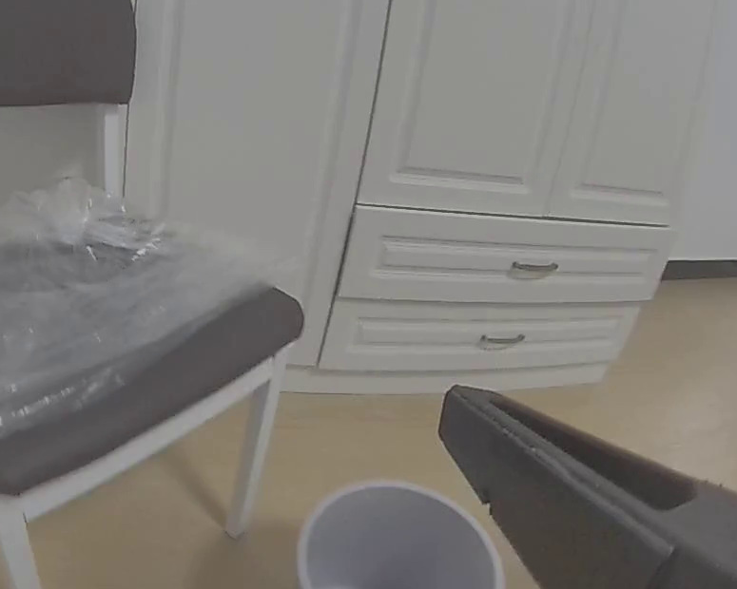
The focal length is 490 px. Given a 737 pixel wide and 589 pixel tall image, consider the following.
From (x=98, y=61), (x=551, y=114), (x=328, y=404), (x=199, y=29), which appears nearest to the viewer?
(x=98, y=61)

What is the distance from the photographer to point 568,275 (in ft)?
3.521

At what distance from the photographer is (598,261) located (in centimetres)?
108.2

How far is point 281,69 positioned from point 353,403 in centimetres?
70.8

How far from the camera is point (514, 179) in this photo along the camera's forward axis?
93.2 cm

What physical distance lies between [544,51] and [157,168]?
0.706 meters

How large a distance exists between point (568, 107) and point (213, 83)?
65.1 cm

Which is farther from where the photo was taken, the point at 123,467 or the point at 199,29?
the point at 199,29

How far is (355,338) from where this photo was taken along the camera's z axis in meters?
1.022

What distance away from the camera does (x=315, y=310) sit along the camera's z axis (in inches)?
37.81

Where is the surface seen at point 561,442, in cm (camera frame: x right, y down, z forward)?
(3.4, 2.6, 8.9)

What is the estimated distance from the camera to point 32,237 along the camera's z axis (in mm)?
402

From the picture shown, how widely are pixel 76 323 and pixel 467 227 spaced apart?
728mm

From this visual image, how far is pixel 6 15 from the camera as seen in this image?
0.395 m

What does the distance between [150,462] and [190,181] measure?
494 mm

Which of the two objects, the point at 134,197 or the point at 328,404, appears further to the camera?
the point at 328,404

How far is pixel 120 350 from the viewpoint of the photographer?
0.354 meters

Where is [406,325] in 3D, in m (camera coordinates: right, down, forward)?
(0.076, 0.062, 1.037)

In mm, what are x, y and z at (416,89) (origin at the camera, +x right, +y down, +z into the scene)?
(92, -328, 782)

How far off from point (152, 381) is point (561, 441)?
1.199 ft

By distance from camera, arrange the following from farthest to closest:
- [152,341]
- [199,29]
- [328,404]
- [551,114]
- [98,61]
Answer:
[328,404]
[551,114]
[199,29]
[98,61]
[152,341]

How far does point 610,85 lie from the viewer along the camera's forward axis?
892 mm

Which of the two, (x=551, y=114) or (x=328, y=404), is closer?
(x=551, y=114)
